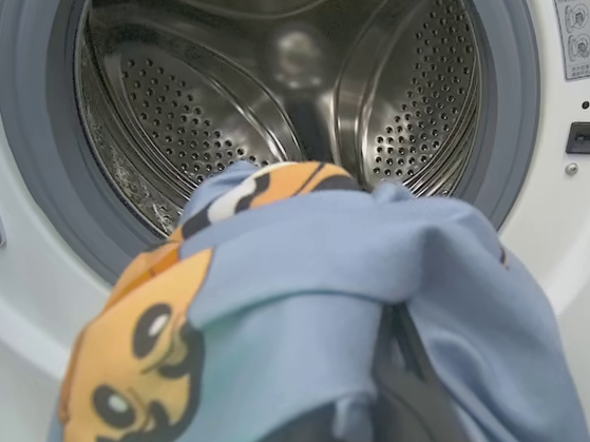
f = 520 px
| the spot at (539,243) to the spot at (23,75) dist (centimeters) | 34.0 |
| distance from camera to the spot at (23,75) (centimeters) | 30.8 |
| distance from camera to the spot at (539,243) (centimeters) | 34.9 |
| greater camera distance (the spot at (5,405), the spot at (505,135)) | spot at (5,405) |
